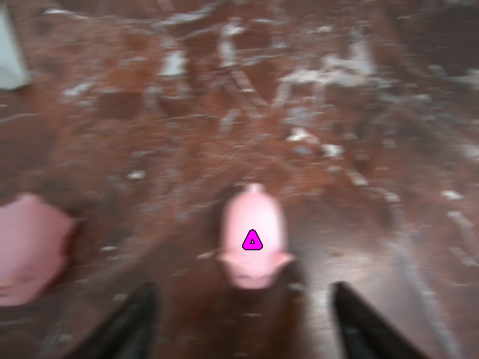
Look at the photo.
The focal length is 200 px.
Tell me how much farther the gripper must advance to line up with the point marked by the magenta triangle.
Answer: ~0.013 meters
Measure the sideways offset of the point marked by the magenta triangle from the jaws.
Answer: 0.005 meters to the right
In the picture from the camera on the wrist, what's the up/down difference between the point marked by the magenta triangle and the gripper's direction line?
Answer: 0.019 meters up
